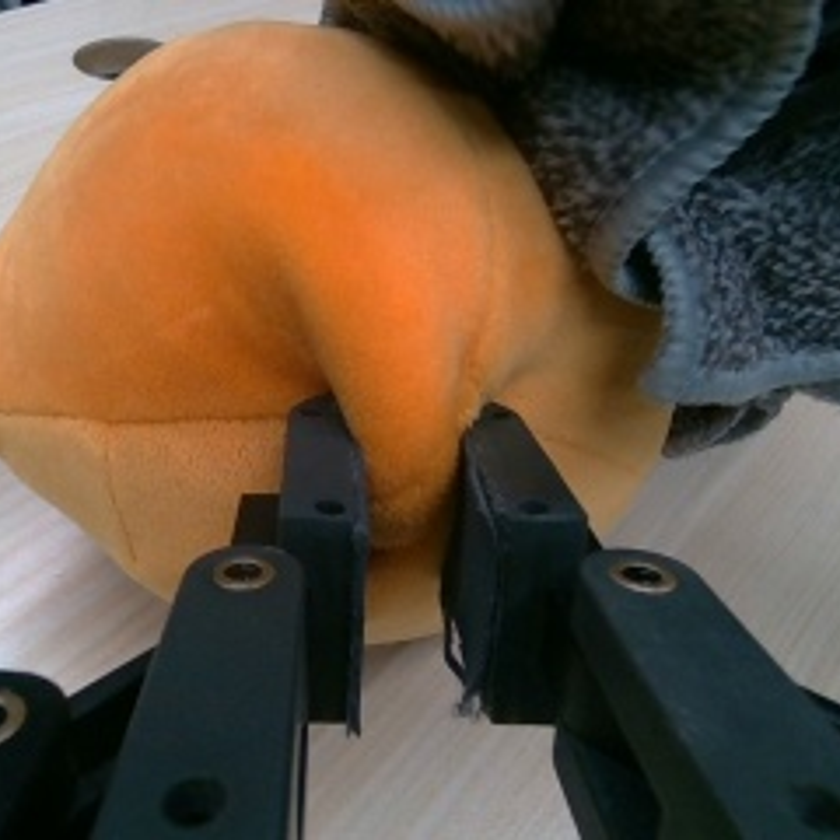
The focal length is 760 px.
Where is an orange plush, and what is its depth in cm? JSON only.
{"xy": [278, 243], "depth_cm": 8.6}
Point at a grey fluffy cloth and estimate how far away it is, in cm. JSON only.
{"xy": [820, 229], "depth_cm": 11.5}
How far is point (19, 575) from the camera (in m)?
0.182
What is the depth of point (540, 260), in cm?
10.5
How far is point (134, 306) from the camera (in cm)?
11.1
